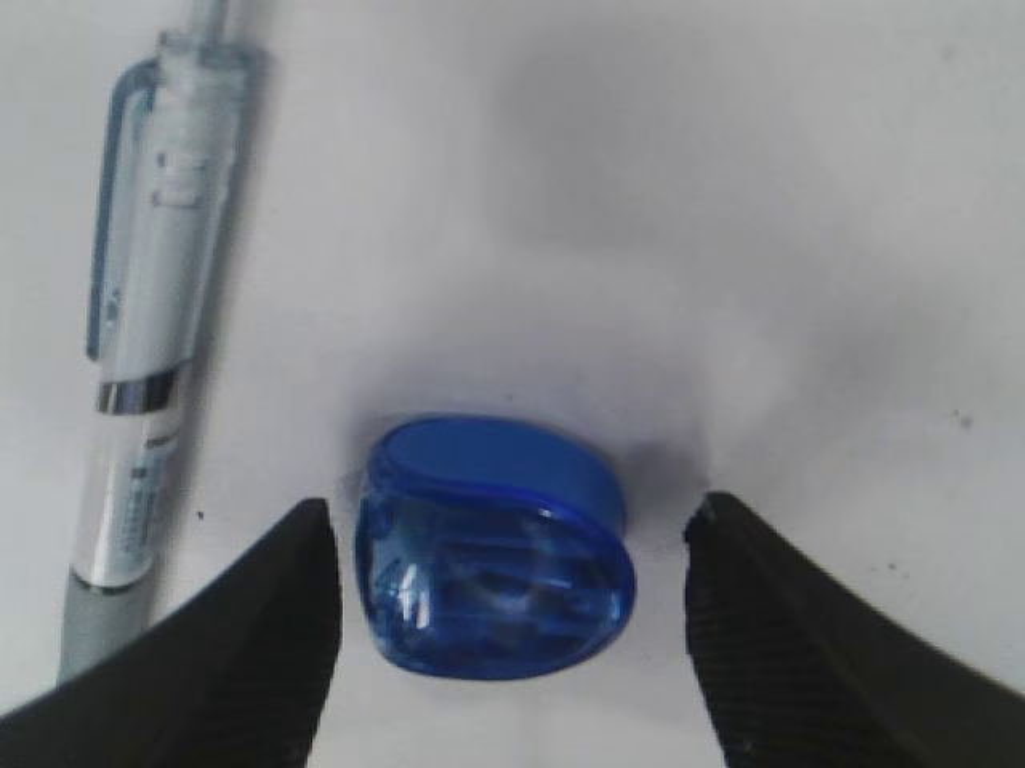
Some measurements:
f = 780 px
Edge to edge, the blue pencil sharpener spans 3.8 centimetres.
